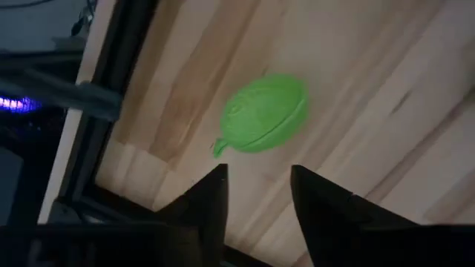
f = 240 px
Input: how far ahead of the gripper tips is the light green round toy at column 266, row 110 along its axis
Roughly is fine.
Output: 0.06 m
